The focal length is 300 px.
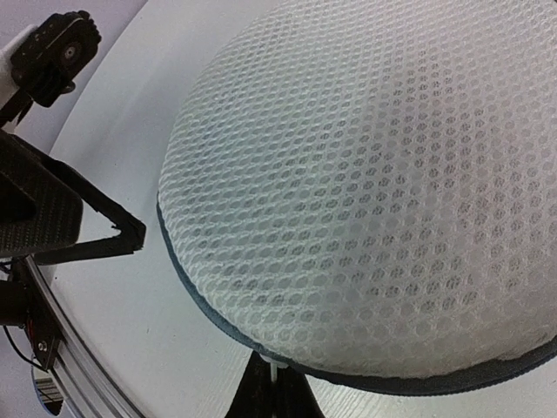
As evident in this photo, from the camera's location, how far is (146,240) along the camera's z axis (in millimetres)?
266

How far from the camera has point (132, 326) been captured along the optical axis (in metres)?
0.249

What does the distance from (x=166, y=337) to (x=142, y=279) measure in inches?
2.38

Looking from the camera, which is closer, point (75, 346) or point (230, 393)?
point (230, 393)

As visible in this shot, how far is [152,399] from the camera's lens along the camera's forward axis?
0.730ft

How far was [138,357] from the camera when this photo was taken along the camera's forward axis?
23.9 cm

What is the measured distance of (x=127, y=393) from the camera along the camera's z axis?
0.235 meters

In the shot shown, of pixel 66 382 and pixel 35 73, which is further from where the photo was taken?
pixel 66 382

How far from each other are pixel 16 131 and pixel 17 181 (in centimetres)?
46.4

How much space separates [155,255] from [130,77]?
0.881ft

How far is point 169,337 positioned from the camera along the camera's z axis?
0.231 m

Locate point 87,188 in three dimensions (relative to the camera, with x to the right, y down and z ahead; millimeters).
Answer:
(-112, -13, 156)

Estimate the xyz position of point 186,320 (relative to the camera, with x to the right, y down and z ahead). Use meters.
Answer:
(-0.071, 0.091, 0.228)

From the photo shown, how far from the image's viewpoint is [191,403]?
20.8 centimetres

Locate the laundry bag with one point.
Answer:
(365,192)

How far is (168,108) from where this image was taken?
30.3 cm

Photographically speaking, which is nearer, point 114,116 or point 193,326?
point 193,326

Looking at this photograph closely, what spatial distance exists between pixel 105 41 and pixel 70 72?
1.315 feet
